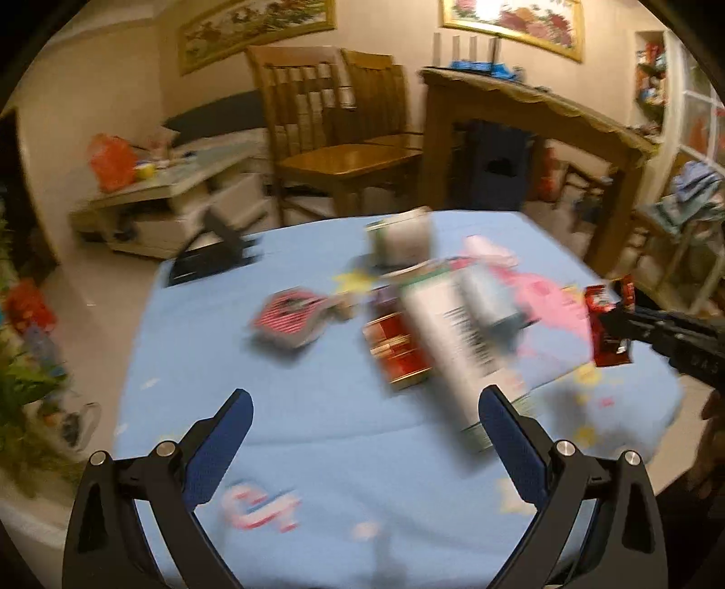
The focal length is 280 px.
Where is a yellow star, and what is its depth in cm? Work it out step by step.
Location: (356, 281)
Opposite edges: (335, 281), (375, 281)
Apparent span = 375 - 335 = 40 px
Actual span ≈ 4.6 cm
Distance from the camera = focal length × actual span / apparent span = 280 × 4.6 / 40 = 32.2 cm
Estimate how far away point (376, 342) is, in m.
0.238
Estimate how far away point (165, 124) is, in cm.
203.9
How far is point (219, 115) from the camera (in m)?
1.913
